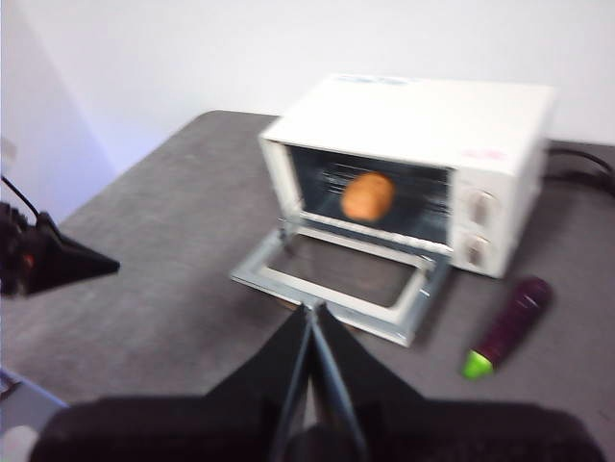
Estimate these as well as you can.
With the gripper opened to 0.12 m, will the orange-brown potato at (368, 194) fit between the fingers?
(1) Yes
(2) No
(1)
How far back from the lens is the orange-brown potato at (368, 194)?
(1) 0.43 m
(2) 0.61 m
(2)
